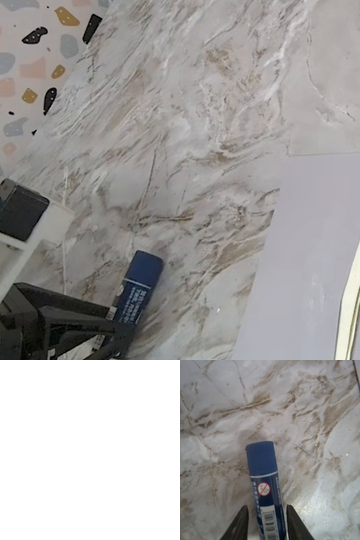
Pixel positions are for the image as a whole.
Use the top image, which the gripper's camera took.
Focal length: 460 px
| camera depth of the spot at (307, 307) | 12.2 in |
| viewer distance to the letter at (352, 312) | 11.1 in |
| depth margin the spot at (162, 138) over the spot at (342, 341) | 10.6 in |
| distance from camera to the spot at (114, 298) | 17.1 in |
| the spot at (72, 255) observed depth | 22.5 in |
